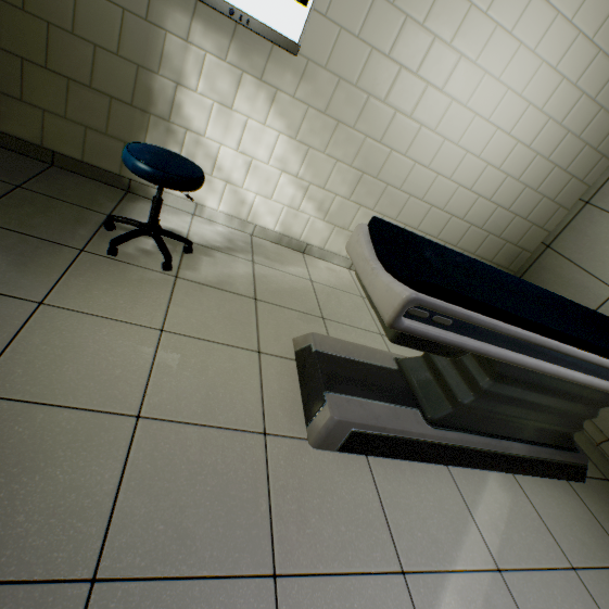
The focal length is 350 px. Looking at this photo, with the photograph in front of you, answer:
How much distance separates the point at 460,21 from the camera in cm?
239

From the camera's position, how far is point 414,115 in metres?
2.70

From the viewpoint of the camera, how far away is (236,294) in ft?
7.25

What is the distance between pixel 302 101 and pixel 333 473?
2439 mm

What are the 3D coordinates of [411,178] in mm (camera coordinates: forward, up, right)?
(2991, 1083, 923)

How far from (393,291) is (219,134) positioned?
2.03m

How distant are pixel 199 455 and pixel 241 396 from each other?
1.13 ft

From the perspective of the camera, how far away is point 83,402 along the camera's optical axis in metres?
1.24

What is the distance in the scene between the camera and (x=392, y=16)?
232 centimetres

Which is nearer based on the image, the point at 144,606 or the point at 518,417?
the point at 144,606

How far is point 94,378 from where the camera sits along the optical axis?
4.38 ft

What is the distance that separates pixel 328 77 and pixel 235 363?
2101 millimetres

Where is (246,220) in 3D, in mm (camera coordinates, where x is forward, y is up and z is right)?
(2988, 717, -494)

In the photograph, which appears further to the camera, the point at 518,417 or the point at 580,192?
the point at 580,192

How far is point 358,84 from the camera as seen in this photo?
8.27 ft

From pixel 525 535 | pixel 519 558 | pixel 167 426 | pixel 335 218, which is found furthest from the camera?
pixel 335 218

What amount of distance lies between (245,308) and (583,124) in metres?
3.23

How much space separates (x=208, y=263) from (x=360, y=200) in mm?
1462

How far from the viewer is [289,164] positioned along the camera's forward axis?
9.09ft

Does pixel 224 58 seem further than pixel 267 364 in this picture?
Yes

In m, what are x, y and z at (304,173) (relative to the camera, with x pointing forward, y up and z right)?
(2.83, 1.07, 0.00)

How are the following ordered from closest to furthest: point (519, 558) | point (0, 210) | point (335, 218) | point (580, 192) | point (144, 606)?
point (144, 606), point (519, 558), point (0, 210), point (335, 218), point (580, 192)

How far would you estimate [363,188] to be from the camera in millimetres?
2976
